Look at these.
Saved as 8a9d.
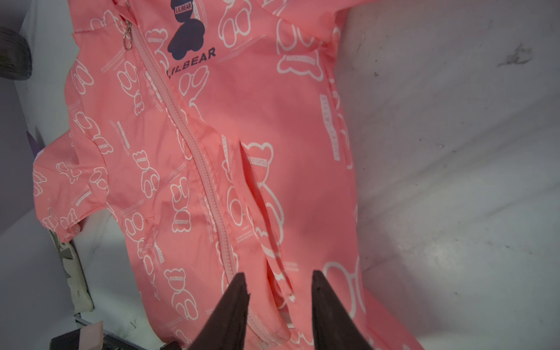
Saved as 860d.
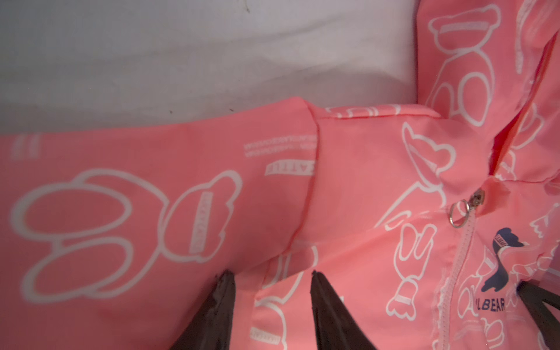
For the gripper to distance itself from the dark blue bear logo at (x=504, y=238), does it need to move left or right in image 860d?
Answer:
left
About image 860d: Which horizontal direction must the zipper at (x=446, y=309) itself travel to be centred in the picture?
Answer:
left
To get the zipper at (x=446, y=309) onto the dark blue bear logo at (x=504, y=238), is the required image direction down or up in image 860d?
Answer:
up
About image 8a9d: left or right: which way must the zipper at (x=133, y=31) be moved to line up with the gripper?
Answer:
right
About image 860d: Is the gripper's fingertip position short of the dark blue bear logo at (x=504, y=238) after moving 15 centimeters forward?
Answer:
Nope
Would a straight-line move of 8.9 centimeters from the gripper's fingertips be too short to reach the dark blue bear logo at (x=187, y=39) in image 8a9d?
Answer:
Yep
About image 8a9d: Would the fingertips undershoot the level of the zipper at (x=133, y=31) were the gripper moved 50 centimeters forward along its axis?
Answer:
Nope
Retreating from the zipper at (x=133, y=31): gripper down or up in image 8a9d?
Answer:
down
